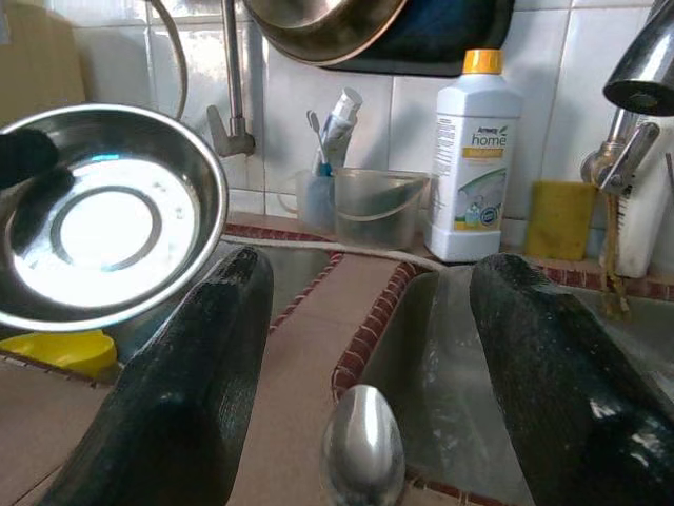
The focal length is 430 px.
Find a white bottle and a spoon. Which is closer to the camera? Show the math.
White bottle: at (476, 157), depth ≈ 44.7 cm
Spoon: at (362, 455), depth ≈ 19.7 cm
Comparison: 19.7 < 44.7
Closer: spoon
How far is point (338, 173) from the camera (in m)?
0.506
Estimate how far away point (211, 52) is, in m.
0.618
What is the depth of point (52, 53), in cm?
62.2
